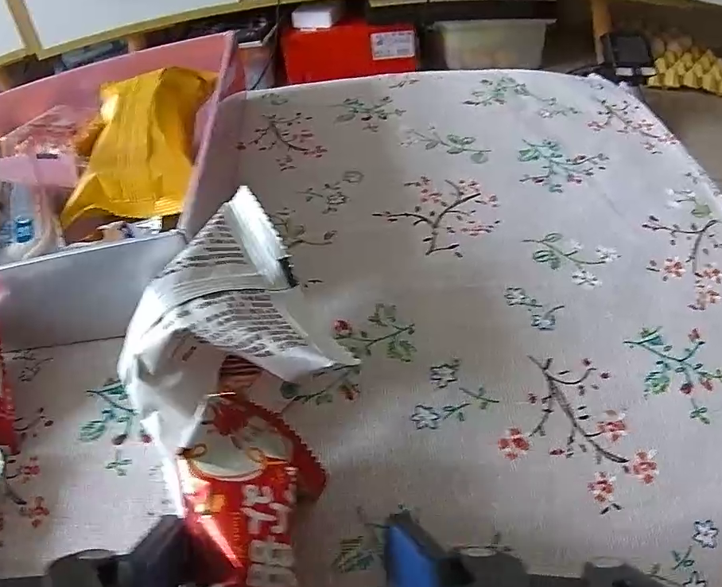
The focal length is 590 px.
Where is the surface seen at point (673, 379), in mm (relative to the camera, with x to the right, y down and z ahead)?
(113, 26, 191)

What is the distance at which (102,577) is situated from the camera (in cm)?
8.2

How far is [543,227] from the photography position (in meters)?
0.248

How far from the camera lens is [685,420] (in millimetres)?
179

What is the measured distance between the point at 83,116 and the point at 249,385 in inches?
7.47

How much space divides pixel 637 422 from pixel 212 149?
191mm

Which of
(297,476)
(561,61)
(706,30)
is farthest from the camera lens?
(706,30)

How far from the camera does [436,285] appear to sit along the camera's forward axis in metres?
0.227

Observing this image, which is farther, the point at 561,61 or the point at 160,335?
the point at 561,61

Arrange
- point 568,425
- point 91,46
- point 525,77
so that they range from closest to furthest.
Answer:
point 568,425 < point 525,77 < point 91,46

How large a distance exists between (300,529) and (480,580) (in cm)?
9.1

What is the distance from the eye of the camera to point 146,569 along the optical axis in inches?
3.59

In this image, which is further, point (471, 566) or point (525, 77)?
point (525, 77)

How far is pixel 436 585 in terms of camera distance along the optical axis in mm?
87

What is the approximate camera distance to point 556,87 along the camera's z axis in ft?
1.127

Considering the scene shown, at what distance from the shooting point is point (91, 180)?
247 millimetres

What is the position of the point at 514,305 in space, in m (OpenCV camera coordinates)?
(0.058, 0.003, 0.218)

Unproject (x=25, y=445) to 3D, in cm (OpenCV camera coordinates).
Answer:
(-12.1, 5.2, 18.5)

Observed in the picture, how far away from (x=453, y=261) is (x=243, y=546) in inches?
5.89

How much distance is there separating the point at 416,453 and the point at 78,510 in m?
0.111

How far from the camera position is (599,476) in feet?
0.550

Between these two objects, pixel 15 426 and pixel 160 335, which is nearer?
pixel 160 335

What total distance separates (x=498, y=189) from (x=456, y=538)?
0.543ft
